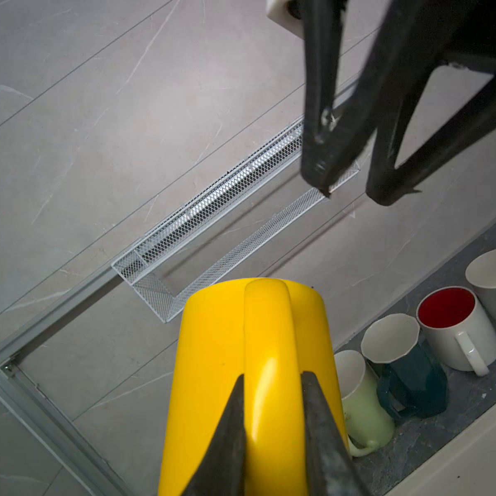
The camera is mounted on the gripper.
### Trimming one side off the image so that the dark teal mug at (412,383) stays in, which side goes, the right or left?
left

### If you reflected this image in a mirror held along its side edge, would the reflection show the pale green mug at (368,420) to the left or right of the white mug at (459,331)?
right

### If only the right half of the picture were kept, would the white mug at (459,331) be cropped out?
no

